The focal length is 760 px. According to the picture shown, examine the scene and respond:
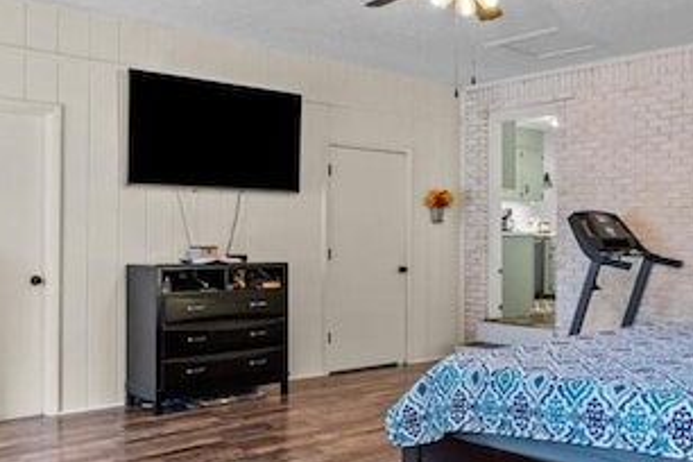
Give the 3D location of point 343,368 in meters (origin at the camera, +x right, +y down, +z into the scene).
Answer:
(-0.01, 1.20, 6.63)

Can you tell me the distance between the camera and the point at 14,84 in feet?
16.9

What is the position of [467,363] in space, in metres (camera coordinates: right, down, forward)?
(0.46, 0.50, 2.80)

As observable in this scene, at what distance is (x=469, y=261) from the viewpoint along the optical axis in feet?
24.3

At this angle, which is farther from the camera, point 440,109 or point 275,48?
point 440,109

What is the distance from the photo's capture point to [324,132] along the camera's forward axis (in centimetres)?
651

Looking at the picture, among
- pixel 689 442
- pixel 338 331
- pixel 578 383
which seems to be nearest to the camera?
pixel 689 442

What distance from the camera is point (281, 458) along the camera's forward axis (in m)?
4.07

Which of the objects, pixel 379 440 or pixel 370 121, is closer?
pixel 379 440

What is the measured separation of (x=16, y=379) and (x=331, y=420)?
6.73ft

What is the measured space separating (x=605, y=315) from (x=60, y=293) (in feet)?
13.7

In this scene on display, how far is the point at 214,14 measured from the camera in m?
5.32

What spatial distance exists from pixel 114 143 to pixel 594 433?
417 cm

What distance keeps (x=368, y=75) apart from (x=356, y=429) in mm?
3343

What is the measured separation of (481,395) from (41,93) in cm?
382

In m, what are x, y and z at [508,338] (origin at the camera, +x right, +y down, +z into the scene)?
(1.53, 1.01, 6.94)

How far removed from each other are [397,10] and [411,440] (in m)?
3.15

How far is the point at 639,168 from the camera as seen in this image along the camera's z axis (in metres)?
5.94

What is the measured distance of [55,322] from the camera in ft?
17.3

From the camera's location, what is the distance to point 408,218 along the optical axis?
7.08 meters

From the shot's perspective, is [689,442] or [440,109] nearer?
[689,442]

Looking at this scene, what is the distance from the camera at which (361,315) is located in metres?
6.76

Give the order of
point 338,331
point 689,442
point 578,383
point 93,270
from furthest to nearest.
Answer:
1. point 338,331
2. point 93,270
3. point 578,383
4. point 689,442
